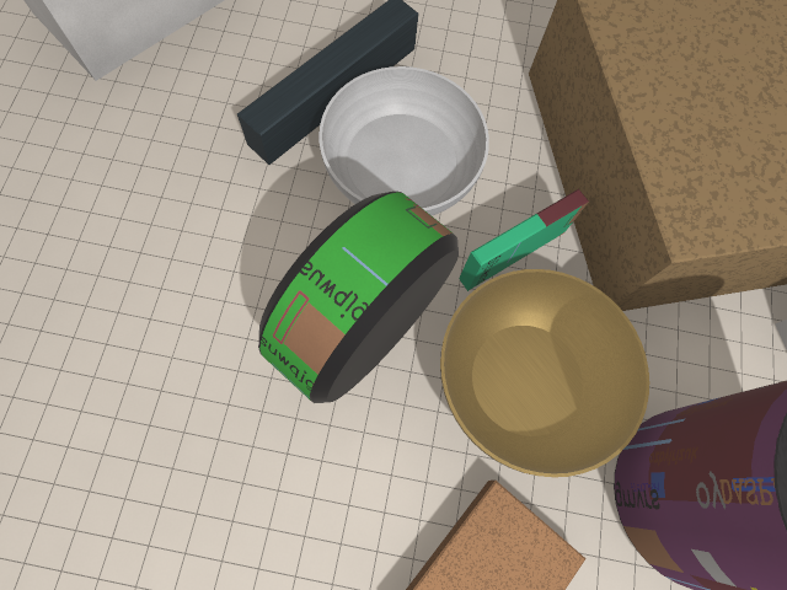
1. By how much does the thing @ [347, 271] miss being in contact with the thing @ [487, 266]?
0.9 centimeters
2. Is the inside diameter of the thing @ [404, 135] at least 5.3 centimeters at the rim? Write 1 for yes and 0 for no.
1
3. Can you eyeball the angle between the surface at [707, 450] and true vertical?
0 degrees
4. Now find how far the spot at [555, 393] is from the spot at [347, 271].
12.7 centimeters
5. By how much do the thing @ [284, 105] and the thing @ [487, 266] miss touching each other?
11.0 centimeters
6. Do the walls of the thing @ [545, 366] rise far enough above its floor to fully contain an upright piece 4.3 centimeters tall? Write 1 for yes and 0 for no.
0
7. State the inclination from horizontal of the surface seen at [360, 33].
0 degrees
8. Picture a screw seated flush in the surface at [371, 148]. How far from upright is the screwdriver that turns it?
0 degrees
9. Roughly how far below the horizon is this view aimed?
71 degrees
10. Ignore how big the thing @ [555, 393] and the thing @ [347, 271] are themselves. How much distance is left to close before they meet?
1.2 centimeters
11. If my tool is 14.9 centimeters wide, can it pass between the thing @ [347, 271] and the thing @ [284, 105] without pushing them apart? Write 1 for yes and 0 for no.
0
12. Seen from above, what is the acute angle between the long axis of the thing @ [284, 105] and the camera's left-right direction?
46 degrees
